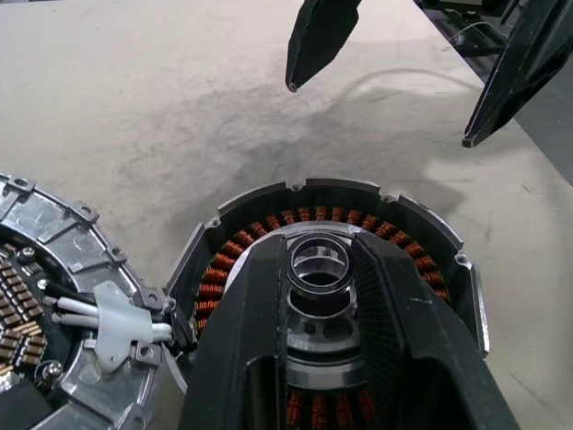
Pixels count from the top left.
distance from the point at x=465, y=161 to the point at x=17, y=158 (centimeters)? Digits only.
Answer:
24.1
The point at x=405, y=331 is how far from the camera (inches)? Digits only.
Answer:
2.5
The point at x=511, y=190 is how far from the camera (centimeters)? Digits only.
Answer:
15.8
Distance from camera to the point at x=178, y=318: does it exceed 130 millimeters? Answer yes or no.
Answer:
No
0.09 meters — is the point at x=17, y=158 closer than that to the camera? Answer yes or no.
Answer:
No
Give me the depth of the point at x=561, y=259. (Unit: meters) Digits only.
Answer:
0.132
